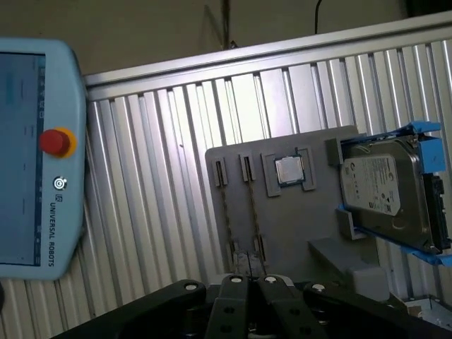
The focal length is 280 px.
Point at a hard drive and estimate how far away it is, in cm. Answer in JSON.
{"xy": [393, 188], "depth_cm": 25.9}
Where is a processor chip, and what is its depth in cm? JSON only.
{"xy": [289, 166], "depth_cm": 36.0}
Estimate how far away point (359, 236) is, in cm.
33.5
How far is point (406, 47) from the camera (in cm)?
37.7
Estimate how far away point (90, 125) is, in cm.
37.6
